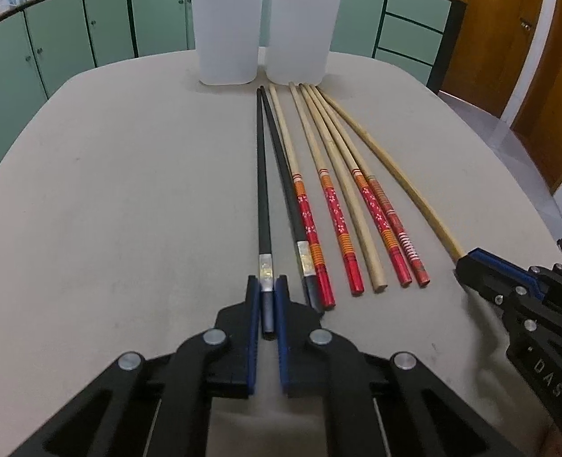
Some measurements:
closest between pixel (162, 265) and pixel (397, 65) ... Pixel (162, 265).
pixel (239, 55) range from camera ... 24 cm.
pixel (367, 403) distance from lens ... 5 cm.
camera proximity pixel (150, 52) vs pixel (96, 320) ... Pixel (96, 320).
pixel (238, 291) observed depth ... 13 cm.
